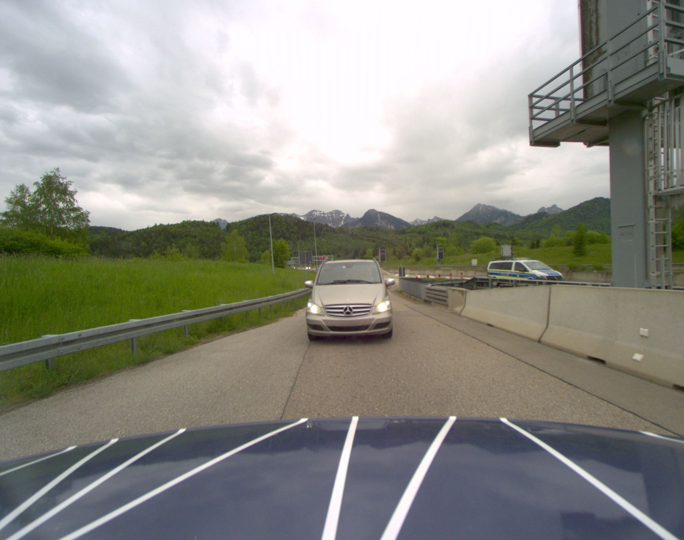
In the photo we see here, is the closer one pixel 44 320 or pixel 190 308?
pixel 44 320

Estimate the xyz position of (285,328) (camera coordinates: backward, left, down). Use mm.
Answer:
(-8741, 1661, 1761)

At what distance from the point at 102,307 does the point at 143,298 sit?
0.99m

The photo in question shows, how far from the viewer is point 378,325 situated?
18.7ft

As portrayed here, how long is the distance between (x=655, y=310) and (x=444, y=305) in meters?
7.27

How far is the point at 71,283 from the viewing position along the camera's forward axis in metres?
9.24

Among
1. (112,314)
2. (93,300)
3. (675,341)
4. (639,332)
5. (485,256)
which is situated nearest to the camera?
(675,341)

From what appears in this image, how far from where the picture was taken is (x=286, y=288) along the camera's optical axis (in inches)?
718

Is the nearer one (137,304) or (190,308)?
(137,304)

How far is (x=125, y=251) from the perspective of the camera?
34.9m

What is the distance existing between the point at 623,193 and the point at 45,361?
433 inches

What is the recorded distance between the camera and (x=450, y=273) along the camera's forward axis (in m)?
38.2

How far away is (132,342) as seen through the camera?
17.5 feet

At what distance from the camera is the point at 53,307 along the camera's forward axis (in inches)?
284

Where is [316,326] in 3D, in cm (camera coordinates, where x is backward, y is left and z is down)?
(-577, 48, 113)

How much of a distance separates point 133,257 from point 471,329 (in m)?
33.9

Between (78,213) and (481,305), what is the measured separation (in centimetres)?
4277

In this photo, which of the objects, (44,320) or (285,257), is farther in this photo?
(285,257)

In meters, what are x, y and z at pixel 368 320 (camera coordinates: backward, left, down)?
(-5.71, -0.56, 1.01)

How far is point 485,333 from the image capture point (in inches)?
278

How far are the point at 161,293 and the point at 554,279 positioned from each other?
19661 mm

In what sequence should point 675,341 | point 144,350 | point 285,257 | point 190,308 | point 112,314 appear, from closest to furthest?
point 675,341 → point 144,350 → point 112,314 → point 190,308 → point 285,257

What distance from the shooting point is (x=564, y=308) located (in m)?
5.04
